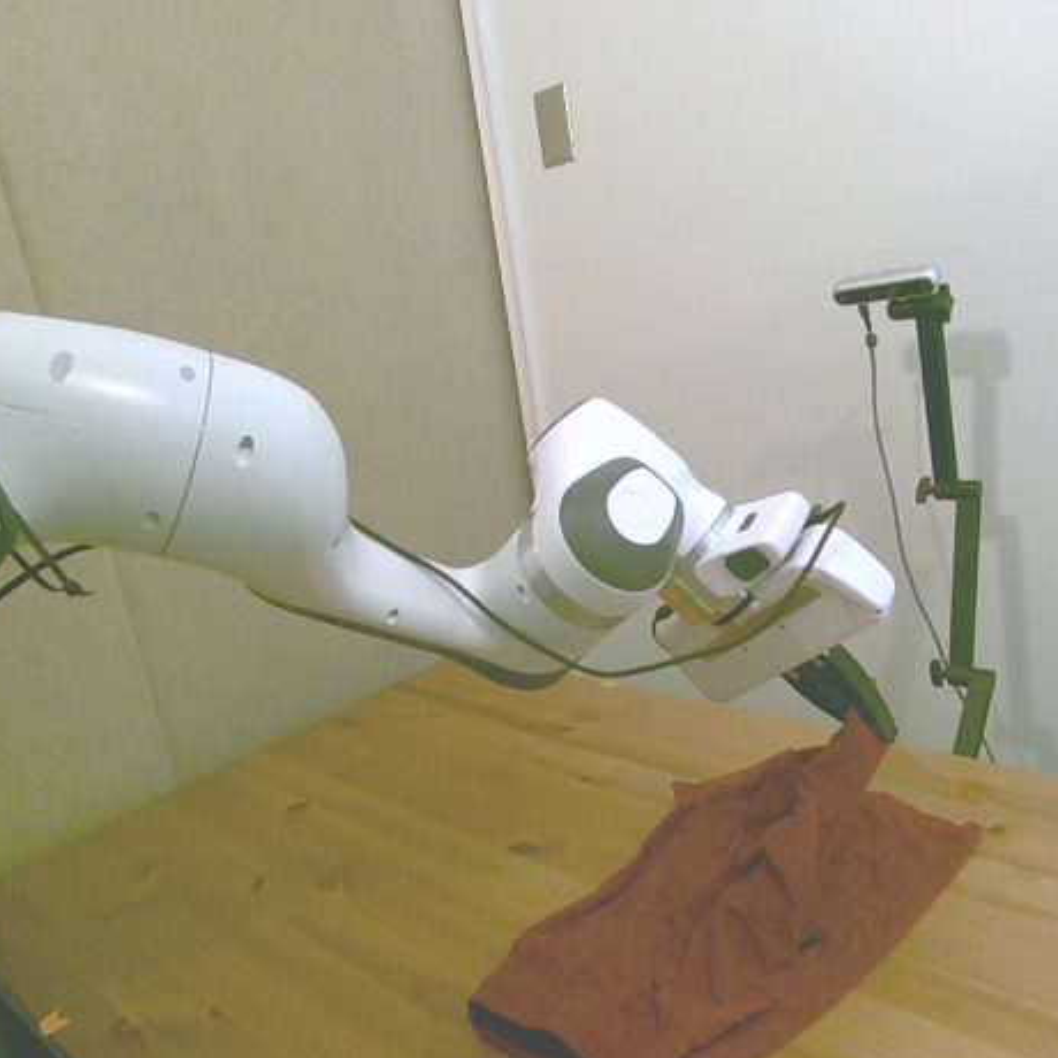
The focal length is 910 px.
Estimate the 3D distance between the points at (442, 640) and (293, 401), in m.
0.209
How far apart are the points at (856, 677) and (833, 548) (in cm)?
12.4
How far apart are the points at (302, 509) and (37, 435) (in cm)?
11.7
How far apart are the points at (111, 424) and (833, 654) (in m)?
0.490
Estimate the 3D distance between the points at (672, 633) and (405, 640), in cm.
22.4
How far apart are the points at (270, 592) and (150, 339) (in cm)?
15.2
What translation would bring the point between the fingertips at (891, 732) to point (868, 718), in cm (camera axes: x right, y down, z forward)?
-2.2, -1.3, -1.3
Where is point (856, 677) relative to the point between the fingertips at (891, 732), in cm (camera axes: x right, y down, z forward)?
-3.2, -4.5, -1.9
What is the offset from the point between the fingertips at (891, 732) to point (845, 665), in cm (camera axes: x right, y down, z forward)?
-4.2, -5.4, -2.3
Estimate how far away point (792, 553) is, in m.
0.615
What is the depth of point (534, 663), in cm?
62.4
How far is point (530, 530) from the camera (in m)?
0.586
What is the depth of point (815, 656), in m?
0.676
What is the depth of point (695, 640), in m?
0.718
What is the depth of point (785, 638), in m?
0.669
